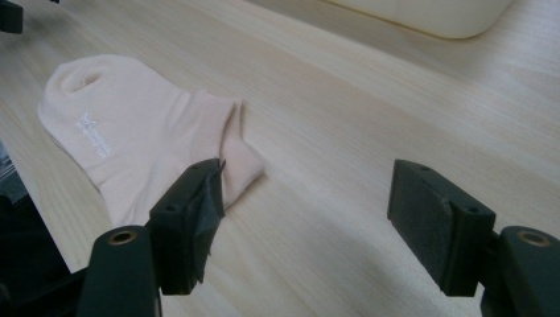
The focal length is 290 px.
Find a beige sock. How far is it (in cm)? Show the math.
Location: (136, 128)
Opposite edges: (66, 151), (239, 114)
Size in pixels = √((239 − 66)² + (151 − 114)²) = 177 px
Physical size ≈ 12.3 cm
Depth = focal length × physical size / size in pixels = 290 × 12.3 / 177 = 20.2 cm
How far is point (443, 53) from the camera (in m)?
0.187
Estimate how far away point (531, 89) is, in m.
0.162
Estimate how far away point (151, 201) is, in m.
0.163
